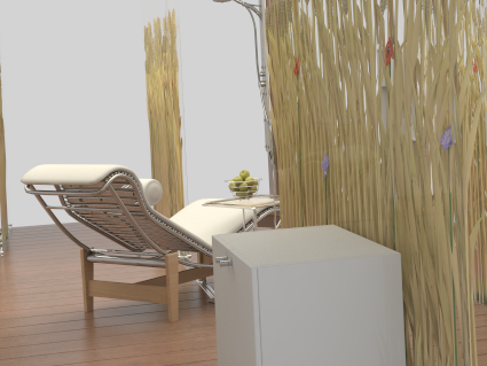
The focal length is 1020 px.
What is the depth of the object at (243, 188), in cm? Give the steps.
Edges: (228, 186), (258, 186)
Physical span: about 16.4 cm
Span in the image = 258 - 228 = 30 px
Depth = focal length * physical span / span in the image = 1020 * 16.4 / 30 = 557.6 cm
